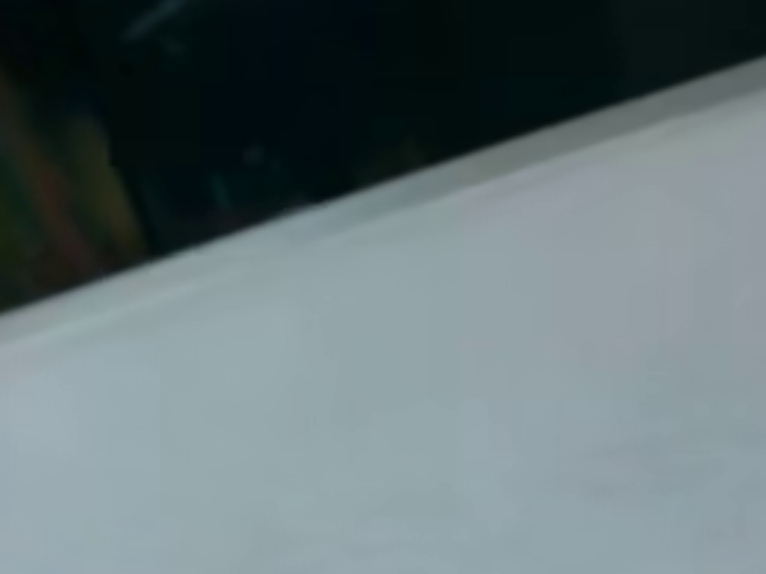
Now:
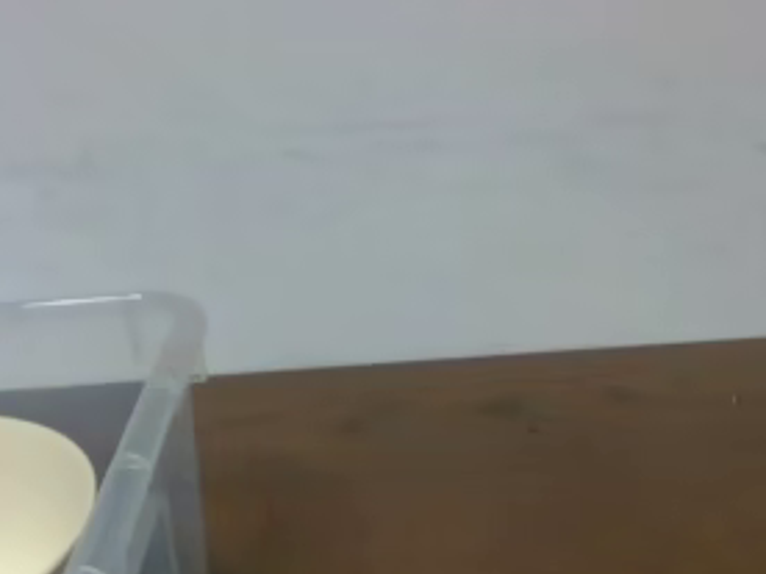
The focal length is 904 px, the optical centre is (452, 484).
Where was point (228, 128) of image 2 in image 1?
[307, 554]
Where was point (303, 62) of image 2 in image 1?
[354, 490]
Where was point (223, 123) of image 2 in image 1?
[302, 551]
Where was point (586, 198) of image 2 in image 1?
[611, 521]
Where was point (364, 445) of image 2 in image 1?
out of view
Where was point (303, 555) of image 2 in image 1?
out of view
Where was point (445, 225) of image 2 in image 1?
out of view
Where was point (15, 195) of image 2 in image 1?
out of view
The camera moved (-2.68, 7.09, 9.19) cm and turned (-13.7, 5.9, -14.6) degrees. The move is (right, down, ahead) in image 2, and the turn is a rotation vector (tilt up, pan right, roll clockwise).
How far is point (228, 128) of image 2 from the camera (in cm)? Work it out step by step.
Match in image 1: (307, 554)
Lens distortion: small
With the camera's turn undone = (307, 554) rotated by (13.7, -5.9, 14.6) degrees = (222, 285)
Disparity in y = 285 − 128 = 157 px
Pixels from centre = 285 − 484 = -199 px
Depth = (focal length × move down − pixels from centre × move ahead) ÷ disparity = (904 × 7.09 − (-199) × 9.19) ÷ 157 = (6409.36 − (-1828.81)) ÷ 157 = 8238.17 ÷ 157 = 52.5 cm
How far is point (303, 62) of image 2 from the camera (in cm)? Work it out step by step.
Match in image 1: (354, 490)
Lens distortion: small
With the camera's turn undone = (354, 490) rotated by (13.7, -5.9, 14.6) degrees = (285, 232)
Disparity in y = 232 − 62 = 170 px
Pixels from centre = 232 − 484 = -252 px
Depth = (focal length × move down − pixels from centre × move ahead) ÷ disparity = (904 × 7.09 − (-252) × 9.19) ÷ 170 = (6409.36 − (-2315.88)) ÷ 170 = 8725.24 ÷ 170 = 51.3 cm
